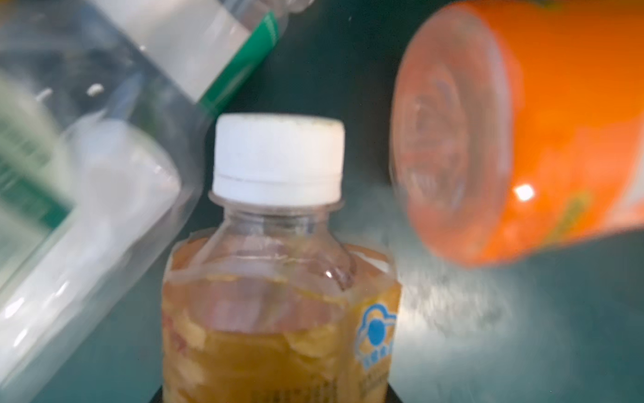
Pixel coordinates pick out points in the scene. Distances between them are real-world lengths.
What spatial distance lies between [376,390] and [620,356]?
13.4cm

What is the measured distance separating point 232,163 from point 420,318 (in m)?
0.104

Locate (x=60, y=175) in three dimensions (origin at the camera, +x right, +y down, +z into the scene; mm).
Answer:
(-52, -5, 54)

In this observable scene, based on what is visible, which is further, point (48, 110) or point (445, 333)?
point (445, 333)

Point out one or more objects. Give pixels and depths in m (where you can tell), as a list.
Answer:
- white-capped bottle [279,238]
- orange bottle [550,127]: 0.066 m

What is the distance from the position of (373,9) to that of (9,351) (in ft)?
0.428

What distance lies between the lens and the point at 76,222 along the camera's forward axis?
0.182 feet

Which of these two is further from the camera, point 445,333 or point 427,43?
point 445,333

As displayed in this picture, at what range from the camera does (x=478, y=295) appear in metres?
0.135

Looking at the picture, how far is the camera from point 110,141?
0.197 feet

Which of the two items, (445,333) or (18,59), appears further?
(445,333)

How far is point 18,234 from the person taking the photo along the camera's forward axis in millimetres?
51

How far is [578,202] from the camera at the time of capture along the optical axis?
2.80 inches

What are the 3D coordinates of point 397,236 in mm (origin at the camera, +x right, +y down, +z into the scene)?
(27, 13, 125)

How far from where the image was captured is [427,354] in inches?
5.46

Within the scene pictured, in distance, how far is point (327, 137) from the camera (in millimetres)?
69

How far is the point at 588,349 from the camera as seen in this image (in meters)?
0.147
